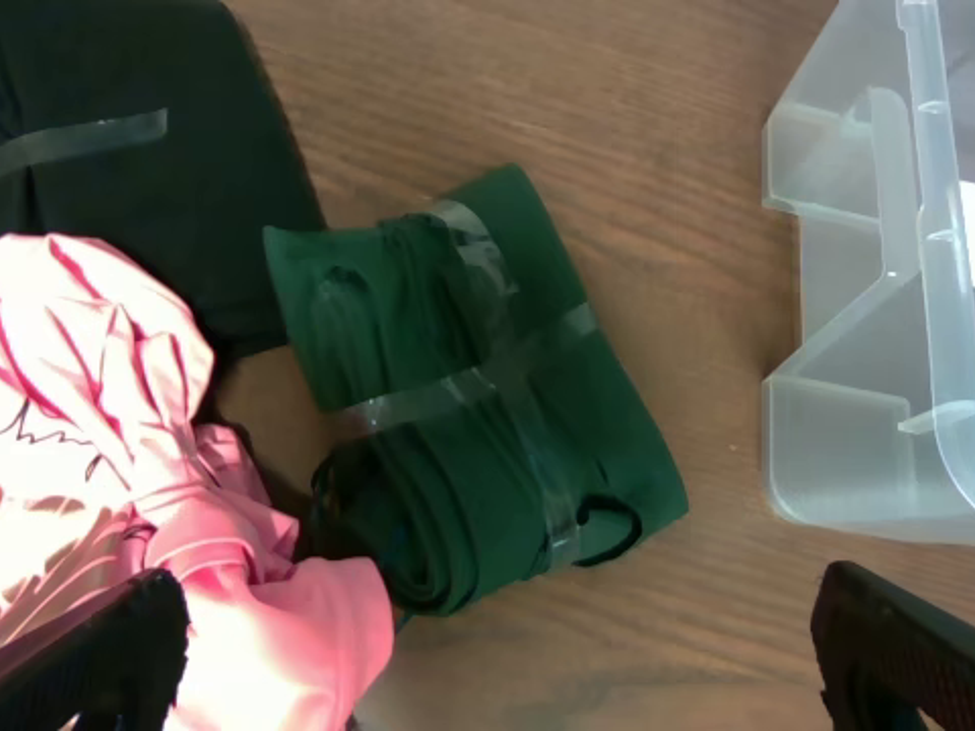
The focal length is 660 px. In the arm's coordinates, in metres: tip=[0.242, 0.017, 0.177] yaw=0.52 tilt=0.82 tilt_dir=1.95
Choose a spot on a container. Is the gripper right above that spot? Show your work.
Container: pixel (949, 394)
Where the gripper would land: (416, 605)
Error right in the image ≈ 0.143 m
Error up in the image ≈ 0.058 m
Image right, in the arm's axes = (cos(yaw), sin(yaw)) = (cos(0.52), sin(0.52)) = (0.868, 0.497)
Image up, in the arm's axes = (-sin(yaw), cos(yaw)) = (-0.497, 0.868)
Move = error right · image right + error up · image up = 0.143 · (0.868, 0.497) + 0.058 · (-0.497, 0.868) = (0.095, 0.121) m
New position = tip + move = (0.242, 0.017) + (0.095, 0.121) = (0.337, 0.138) m
Length of the move = √(0.095² + 0.121²) = 0.154 m
Lined up (within 0.02 m)? 0.154 ≥ 0.02, so no
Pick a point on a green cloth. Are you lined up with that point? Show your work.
Green cloth: pixel (429, 504)
Where the gripper would land: (416, 605)
Error right in the image ≈ 0.003 m
Error up in the image ≈ 0.034 m
Image right, in the arm's axes = (cos(yaw), sin(yaw)) = (cos(0.52), sin(0.52)) = (0.868, 0.497)
Image up, in the arm's axes = (-sin(yaw), cos(yaw)) = (-0.497, 0.868)
Move = error right · image right + error up · image up = 0.003 · (0.868, 0.497) + 0.034 · (-0.497, 0.868) = (-0.014, 0.031) m
New position = tip + move = (0.242, 0.017) + (-0.014, 0.031) = (0.228, 0.048) m
Length of the move = √((-0.014)² + 0.031²) = 0.034 m
Lined up (within 0.02 m)? 0.034 ≥ 0.02, so no
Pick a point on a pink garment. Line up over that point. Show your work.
Pink garment: pixel (31, 476)
Where the gripper would land: (416, 605)
Error right in the image ≈ -0.134 m
Error up in the image ≈ 0.040 m
Image right, in the arm's axes = (cos(yaw), sin(yaw)) = (cos(0.52), sin(0.52)) = (0.868, 0.497)
Image up, in the arm's axes = (-sin(yaw), cos(yaw)) = (-0.497, 0.868)
Move = error right · image right + error up · image up = -0.134 · (0.868, 0.497) + 0.040 · (-0.497, 0.868) = (-0.136, -0.032) m
New position = tip + move = (0.242, 0.017) + (-0.136, -0.032) = (0.106, -0.015) m
Length of the move = √((-0.136)² + (-0.032)²) = 0.140 m
Already lined up (within 0.02 m)? 0.140 ≥ 0.02, so no
